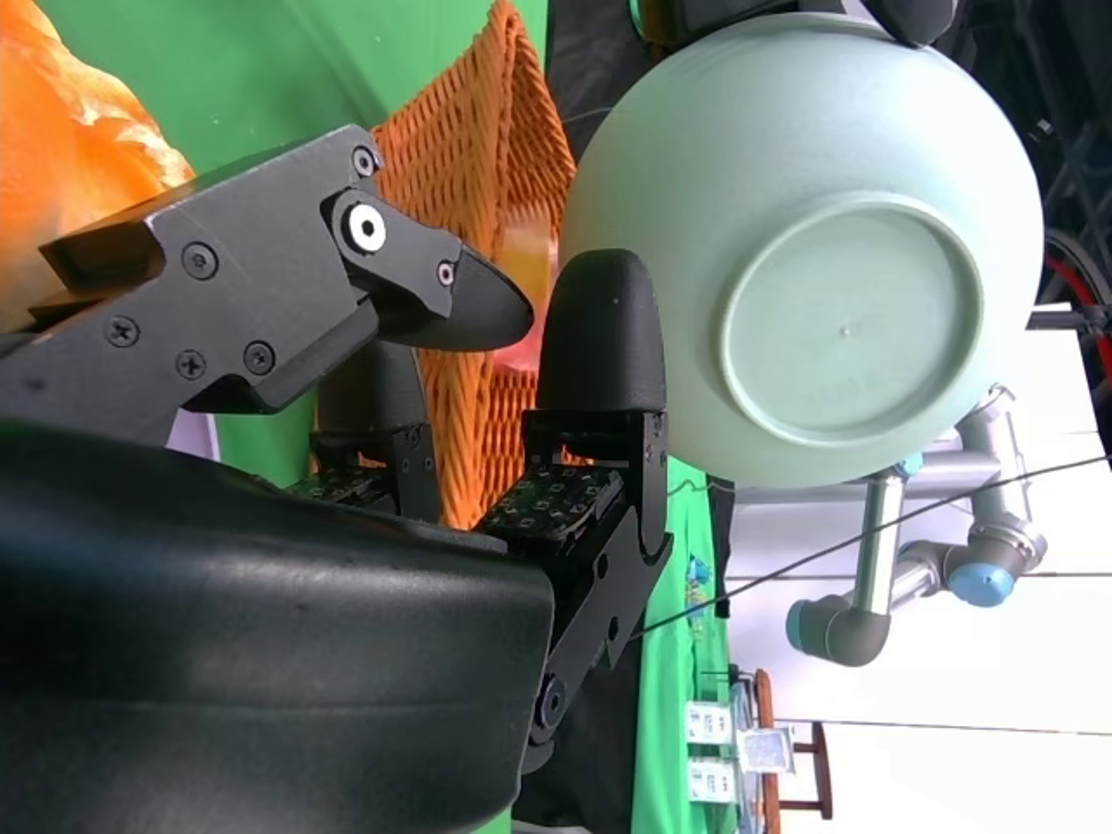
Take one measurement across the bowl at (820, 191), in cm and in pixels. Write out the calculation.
True size ≈ 18.1 cm
Edge pixels: (698, 40), (929, 441)
Size in pixels = sqrt((929 - 698)^2 + (441 - 40)^2) = 463 px
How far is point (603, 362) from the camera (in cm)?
13.1
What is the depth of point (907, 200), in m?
0.215
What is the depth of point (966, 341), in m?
0.241
